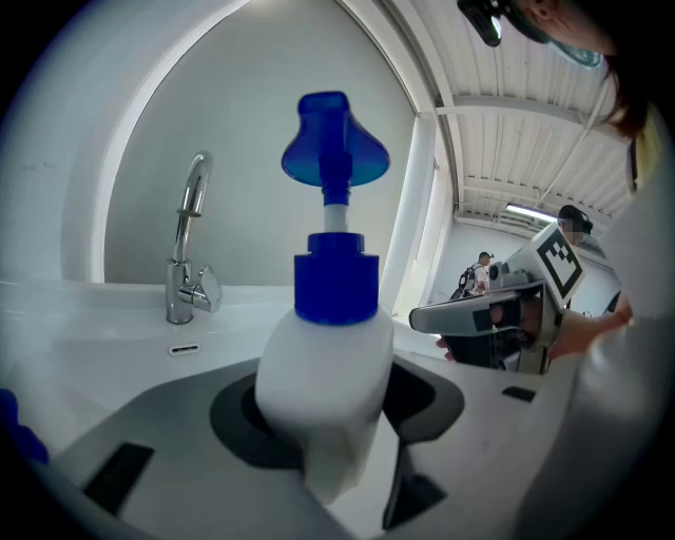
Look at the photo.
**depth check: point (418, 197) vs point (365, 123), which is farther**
Point (418, 197)

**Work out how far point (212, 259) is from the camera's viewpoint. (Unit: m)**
0.388 m

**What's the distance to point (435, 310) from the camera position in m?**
0.141 m

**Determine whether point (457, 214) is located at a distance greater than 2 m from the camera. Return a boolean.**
True

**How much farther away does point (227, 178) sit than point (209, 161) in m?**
0.241 m

